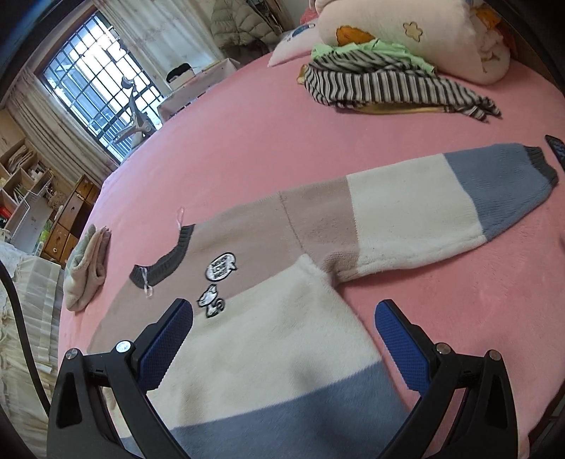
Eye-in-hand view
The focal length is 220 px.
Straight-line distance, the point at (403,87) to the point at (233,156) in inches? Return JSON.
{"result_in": 14.9}
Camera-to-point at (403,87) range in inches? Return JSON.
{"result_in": 11.2}
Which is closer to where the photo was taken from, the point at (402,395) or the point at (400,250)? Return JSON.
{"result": "point at (402,395)"}
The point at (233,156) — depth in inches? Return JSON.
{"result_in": 17.0}
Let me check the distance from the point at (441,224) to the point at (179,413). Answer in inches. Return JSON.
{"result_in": 14.0}
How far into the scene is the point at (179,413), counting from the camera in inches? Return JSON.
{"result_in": 6.6}
